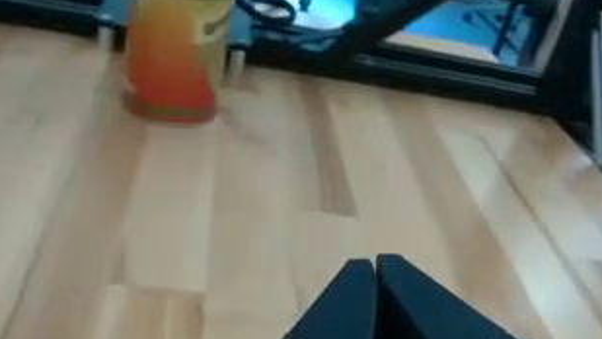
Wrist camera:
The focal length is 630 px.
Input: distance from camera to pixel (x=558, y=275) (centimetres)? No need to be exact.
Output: Around 37 cm
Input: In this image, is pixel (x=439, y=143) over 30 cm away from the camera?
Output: Yes
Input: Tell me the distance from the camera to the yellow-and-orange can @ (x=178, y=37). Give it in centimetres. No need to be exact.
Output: Around 40 cm
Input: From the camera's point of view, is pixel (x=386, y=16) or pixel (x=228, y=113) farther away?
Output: Pixel (x=386, y=16)
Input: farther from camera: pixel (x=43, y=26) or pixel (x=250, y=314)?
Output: Pixel (x=43, y=26)
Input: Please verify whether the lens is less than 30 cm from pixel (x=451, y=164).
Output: No
